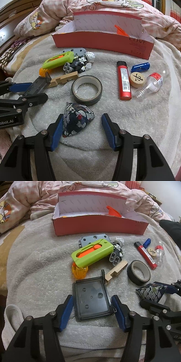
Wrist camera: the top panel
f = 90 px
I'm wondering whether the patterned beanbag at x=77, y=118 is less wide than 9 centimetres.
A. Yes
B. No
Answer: A
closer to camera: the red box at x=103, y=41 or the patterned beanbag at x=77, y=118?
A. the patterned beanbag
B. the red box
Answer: A
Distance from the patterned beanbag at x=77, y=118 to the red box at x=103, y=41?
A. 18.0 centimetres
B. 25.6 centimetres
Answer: A
